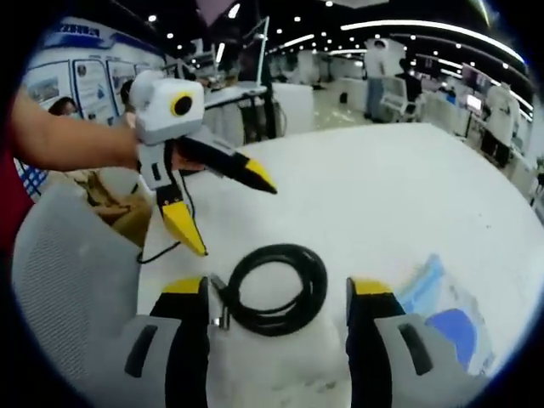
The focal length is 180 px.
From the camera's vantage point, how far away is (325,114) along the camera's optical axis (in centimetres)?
336.4

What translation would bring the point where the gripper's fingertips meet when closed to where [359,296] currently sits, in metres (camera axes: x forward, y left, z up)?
(-0.046, -0.035, 0.003)

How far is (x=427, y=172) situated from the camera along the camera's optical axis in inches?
12.02

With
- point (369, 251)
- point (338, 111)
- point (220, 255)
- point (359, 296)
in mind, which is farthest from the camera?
point (338, 111)

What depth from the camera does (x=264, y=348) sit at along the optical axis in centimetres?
12.6

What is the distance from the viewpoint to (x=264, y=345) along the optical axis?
12.9 centimetres

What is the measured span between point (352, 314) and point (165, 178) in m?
0.180

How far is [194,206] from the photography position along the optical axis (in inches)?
11.70

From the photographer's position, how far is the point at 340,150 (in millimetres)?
403

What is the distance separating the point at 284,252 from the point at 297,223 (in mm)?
54

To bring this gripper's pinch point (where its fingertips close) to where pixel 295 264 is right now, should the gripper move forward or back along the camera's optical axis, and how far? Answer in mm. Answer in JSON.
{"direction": "forward", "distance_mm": 66}

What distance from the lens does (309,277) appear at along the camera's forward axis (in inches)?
6.88

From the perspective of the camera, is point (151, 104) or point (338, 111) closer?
point (151, 104)

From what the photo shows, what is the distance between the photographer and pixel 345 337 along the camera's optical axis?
0.124m

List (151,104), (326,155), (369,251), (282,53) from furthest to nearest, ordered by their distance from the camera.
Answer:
(282,53) > (326,155) > (369,251) > (151,104)

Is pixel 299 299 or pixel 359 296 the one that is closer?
pixel 359 296

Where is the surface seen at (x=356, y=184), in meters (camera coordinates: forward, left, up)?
(0.299, -0.145, 0.030)

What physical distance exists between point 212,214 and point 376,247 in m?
0.244

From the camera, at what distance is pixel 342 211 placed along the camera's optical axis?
25.3 centimetres

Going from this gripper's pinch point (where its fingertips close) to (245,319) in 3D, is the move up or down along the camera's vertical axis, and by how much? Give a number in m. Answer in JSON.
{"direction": "down", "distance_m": 0.057}

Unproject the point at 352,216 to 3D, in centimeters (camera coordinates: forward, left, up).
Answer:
(24.3, -11.1, -2.2)

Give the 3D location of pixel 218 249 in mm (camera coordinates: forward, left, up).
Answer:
(224, 74, -64)

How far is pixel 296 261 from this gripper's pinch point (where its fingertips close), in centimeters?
7.0

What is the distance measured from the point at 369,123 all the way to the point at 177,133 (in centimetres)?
357.4

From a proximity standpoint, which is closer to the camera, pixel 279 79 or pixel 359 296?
pixel 359 296

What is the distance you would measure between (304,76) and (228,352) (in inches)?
226.20

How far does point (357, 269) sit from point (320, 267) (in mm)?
45
